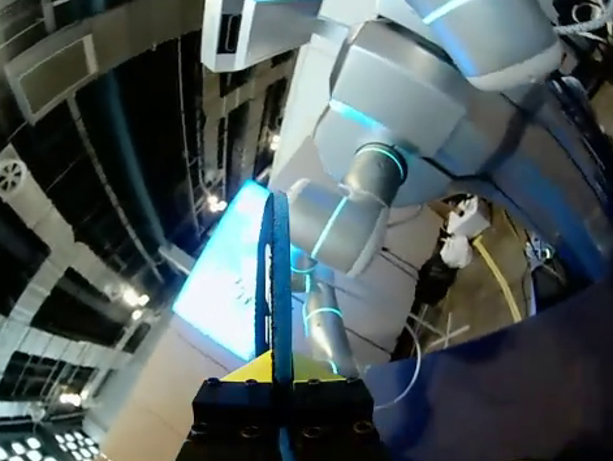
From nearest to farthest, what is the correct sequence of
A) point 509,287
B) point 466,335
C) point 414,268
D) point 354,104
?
1. point 354,104
2. point 509,287
3. point 466,335
4. point 414,268

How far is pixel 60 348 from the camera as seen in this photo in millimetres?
3948

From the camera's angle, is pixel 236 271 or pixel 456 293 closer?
pixel 236 271

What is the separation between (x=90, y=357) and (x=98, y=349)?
0.350m

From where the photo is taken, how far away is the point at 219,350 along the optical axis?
1.978m

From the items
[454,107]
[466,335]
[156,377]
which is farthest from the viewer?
[156,377]

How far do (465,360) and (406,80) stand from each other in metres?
0.620

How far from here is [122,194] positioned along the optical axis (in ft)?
15.861

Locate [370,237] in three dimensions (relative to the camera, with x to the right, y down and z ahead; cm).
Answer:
(10.2, 1.1, 43.4)

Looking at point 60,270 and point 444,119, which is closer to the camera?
point 444,119

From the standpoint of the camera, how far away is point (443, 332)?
186.8cm

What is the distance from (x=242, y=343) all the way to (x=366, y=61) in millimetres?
1714

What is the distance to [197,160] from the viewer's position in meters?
6.542

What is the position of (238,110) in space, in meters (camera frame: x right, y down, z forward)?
(-1.773, -3.279, 6.787)

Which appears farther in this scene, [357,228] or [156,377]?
[156,377]

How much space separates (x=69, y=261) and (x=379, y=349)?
18.363 ft

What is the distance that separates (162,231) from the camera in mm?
6522

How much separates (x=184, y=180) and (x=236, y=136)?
1889 mm

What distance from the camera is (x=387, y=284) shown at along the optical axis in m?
2.447

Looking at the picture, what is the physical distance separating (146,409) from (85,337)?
528.5 centimetres

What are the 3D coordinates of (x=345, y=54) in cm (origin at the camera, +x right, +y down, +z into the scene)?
(7.1, -30.1, 39.7)

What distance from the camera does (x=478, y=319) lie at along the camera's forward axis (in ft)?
5.074

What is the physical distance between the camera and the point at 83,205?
3.952 m
